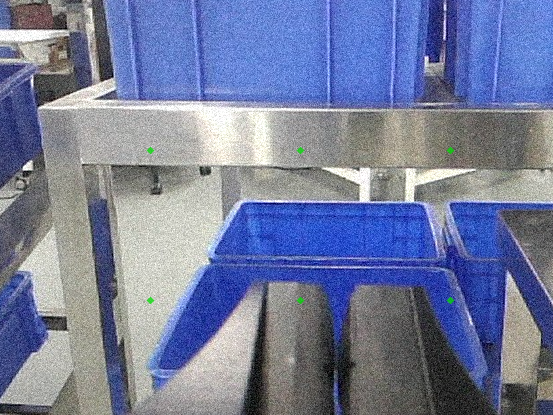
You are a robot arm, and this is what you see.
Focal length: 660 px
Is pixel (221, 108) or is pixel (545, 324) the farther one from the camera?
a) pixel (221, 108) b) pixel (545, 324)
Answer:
a)
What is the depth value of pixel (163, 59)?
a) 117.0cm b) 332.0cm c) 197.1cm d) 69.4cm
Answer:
d)
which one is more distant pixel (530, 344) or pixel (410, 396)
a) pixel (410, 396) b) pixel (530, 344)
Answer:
b)
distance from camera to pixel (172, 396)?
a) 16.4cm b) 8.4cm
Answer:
b)
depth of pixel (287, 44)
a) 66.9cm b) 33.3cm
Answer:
a)
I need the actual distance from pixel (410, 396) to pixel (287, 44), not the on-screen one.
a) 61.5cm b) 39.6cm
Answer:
a)
